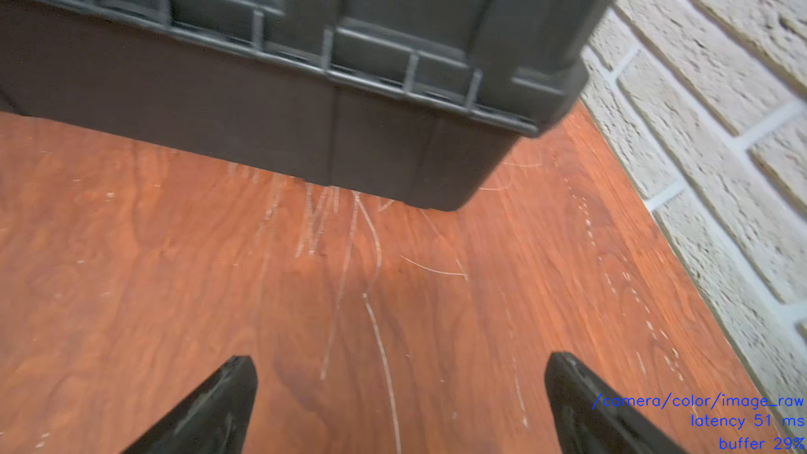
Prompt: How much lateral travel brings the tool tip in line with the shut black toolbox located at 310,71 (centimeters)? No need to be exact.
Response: Left by 4cm

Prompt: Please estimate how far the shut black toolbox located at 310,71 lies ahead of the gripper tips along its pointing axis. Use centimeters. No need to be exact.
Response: About 7cm

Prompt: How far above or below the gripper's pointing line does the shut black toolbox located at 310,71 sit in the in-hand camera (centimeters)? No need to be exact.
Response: Up by 8cm

